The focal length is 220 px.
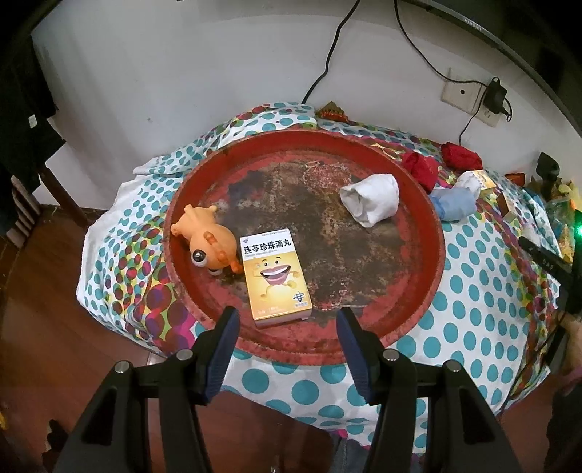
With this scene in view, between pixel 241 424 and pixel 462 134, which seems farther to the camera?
pixel 241 424

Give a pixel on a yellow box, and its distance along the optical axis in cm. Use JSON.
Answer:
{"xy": [276, 276], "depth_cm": 19.5}

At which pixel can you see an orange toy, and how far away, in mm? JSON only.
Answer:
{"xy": [205, 245], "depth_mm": 188}

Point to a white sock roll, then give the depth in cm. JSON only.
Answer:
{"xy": [371, 198], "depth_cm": 22.8}

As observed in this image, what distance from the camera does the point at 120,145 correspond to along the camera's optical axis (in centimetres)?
55.5

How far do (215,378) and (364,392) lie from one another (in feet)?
0.179

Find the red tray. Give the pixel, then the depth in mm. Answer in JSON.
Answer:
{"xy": [429, 269], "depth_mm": 209}

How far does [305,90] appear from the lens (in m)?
0.378

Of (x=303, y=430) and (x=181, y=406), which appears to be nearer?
(x=181, y=406)

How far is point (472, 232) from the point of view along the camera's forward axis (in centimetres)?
26.4

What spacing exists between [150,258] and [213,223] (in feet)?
0.682

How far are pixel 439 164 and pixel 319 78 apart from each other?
0.298 m

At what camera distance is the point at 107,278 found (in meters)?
0.335

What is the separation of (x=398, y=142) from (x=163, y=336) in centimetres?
50.1

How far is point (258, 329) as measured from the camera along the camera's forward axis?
0.650ft

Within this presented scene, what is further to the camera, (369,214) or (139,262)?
(139,262)

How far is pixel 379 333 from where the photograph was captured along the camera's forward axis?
0.183 meters

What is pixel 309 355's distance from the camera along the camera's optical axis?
0.500 feet

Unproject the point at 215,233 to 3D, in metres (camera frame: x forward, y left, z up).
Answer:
(0.194, 0.065, 0.016)

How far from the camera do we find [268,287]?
19.0 cm

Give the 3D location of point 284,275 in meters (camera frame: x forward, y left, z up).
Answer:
(0.196, 0.002, -0.021)
